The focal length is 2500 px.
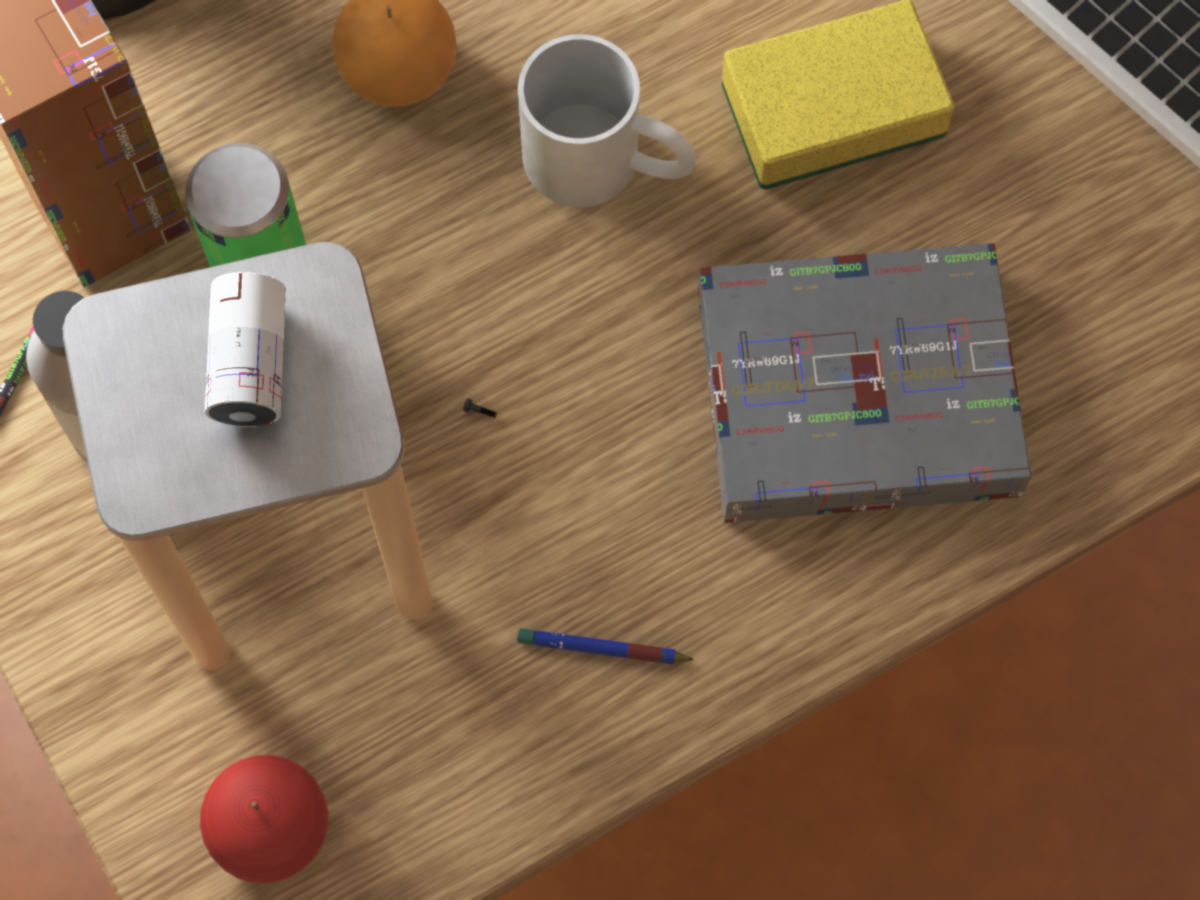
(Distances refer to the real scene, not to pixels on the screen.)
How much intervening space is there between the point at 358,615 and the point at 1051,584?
1124mm

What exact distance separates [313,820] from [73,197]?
0.35m

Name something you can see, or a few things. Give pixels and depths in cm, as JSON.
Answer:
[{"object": "bolt", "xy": [478, 408], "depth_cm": 136.9}, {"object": "pen", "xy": [601, 646], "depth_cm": 132.2}]

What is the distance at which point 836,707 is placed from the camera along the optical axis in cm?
227.9

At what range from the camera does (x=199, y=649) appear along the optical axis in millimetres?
1286

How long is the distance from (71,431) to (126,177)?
0.450ft

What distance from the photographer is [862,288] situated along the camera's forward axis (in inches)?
53.57

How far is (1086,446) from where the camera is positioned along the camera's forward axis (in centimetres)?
136.7

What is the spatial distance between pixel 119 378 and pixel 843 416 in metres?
0.41

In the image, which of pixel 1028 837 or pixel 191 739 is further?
pixel 1028 837

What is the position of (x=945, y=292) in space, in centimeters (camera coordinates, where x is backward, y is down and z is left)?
(-136.0, -8.6, -18.8)

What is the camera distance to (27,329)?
4.562 feet

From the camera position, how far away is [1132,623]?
2.30 meters

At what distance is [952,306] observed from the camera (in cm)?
135.7

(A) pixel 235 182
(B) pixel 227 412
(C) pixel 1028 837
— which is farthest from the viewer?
(C) pixel 1028 837

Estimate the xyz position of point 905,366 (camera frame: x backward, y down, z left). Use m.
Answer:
(-1.346, -0.045, -0.165)

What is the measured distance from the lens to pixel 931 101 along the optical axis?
1.39m

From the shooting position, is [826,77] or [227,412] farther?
[826,77]
